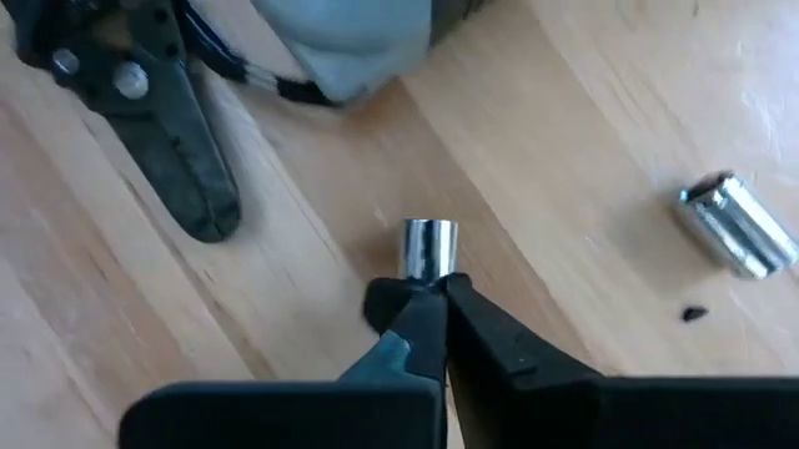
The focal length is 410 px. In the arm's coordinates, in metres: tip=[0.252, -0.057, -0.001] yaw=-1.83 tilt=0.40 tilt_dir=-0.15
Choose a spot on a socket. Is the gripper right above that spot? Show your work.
Socket: pixel (428, 247)
Where the gripper would land: (444, 289)
Error right in the image ≈ -0.005 m
Error up in the image ≈ 0.013 m
Image right, in the arm's axes = (cos(yaw), sin(yaw)) = (cos(-1.83), sin(-1.83)) = (-0.256, -0.967)
Image up, in the arm's axes = (-sin(yaw), cos(yaw)) = (0.967, -0.256)
Move = error right × image right + error up × image up = -0.005 × (-0.256, -0.967) + 0.013 × (0.967, -0.256) = (0.014, 0.002) m
New position = tip + move = (0.252, -0.057) + (0.014, 0.002) = (0.266, -0.055) m
Distance to move = √(0.014² + 0.002²) = 0.014 m
Lined up (within 0.02 m)? 0.014 < 0.02, so yes
